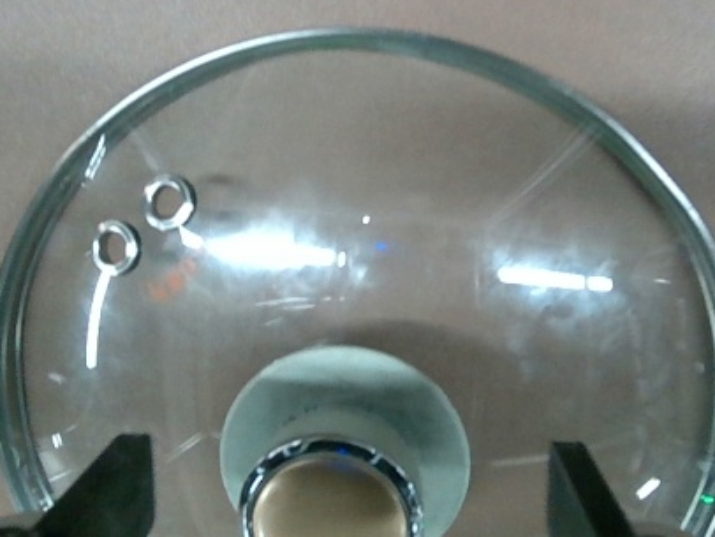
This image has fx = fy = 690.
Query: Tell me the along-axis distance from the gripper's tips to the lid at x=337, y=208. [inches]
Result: The lid at x=337, y=208 is 2.0in ahead.
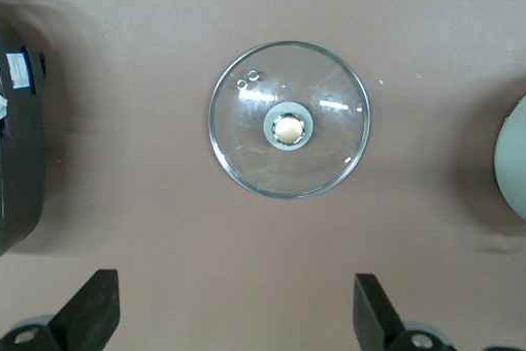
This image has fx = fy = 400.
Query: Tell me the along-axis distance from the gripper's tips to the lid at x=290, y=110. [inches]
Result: The lid at x=290, y=110 is 16.0in ahead.
